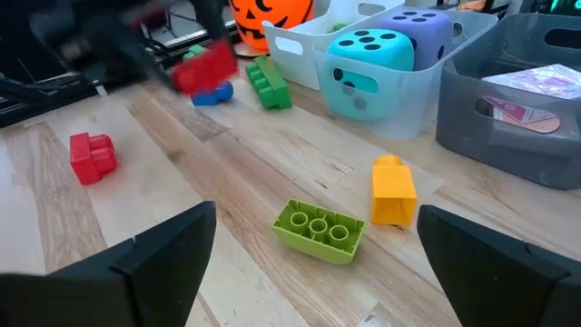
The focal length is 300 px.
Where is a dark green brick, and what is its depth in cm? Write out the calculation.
Location: (270, 84)
Endpoints: (255, 91), (283, 77)
Span in the image = sqrt((283 - 255)^2 + (91 - 77)^2) = 31 px
Physical span: about 4.2 cm
Distance from the camera = focal length * physical span / span in the image = 300 * 4.2 / 31 = 40.6 cm
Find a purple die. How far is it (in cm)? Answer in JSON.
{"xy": [419, 29], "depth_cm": 34.4}
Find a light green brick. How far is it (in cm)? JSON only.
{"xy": [320, 230], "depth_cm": 22.5}
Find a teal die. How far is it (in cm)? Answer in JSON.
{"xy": [365, 55], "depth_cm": 30.1}
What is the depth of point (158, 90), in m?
0.496
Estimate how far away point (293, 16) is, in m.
0.516
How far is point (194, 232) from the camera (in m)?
0.088
